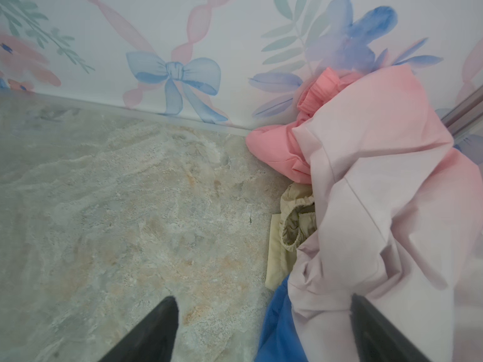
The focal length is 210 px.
Question: how much to move the arm left or right and up or down so it lines up with the blue cloth @ x=281, y=358
In inches, please.
Answer: Right 0.7 inches; down 7.3 inches.

Question: How far is it, along the gripper's heading, from the fingertips to the blue cloth @ x=281, y=358 in inches?
Answer: Approximately 2.7 inches.

